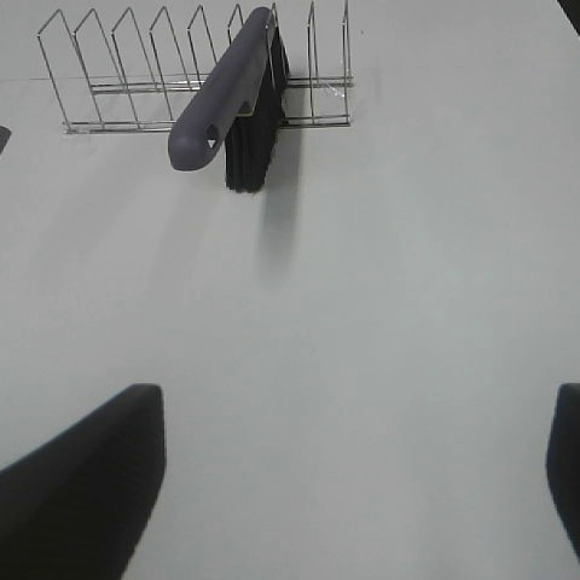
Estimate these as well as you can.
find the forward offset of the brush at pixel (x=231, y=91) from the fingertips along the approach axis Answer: About 0.357 m
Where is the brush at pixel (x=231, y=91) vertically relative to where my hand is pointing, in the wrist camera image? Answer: 0.036 m up
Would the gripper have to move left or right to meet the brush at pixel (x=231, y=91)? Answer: Left
